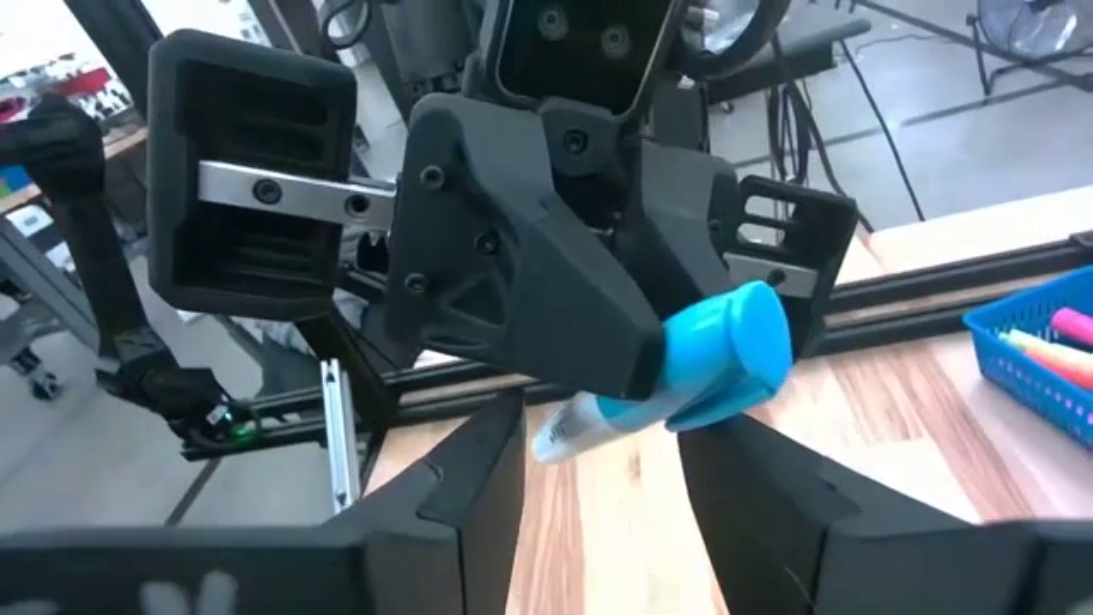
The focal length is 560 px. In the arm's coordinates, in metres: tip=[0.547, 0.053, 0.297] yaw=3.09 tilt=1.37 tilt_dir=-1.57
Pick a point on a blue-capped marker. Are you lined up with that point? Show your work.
Blue-capped marker: pixel (726, 349)
Spot straight below the gripper: (601, 404)
Gap right in the image ~ 0.021 m
Gap up in the image ~ -0.022 m (measured in the arm's xy plane; from this camera angle, the point appears above the landing spot)
Image right, in the arm's axes = (cos(yaw), sin(yaw)) = (cos(3.09), sin(3.09)) = (-0.999, 0.052)
Image up, in the arm's axes = (-sin(yaw), cos(yaw)) = (-0.052, -0.999)
Move = gap right * image right + gap up * image up = 0.021 * (-0.999, 0.052) + (-0.022) * (-0.052, -0.999) = (-0.020, 0.023) m
New position = tip + move = (0.547, 0.053) + (-0.020, 0.023) = (0.527, 0.076) m
Distance to move = sqrt((-0.020)**2 + 0.023**2) = 0.030 m
Lined up (within 0.02 m)? 0.030 >= 0.02, so no
